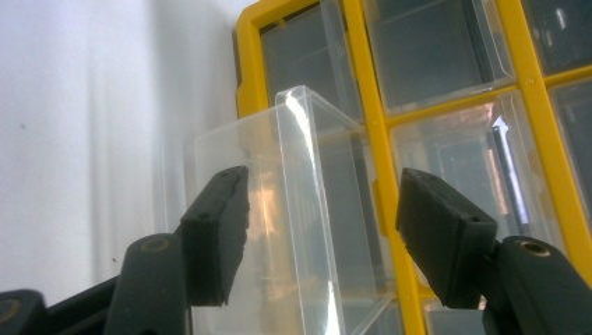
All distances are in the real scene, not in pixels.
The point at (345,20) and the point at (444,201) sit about 203 millimeters from each other.
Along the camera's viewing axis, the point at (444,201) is 77 millimeters out.
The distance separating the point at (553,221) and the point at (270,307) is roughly 163 millimeters.
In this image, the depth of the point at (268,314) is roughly 144 millimeters.
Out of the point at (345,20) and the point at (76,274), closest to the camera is the point at (76,274).
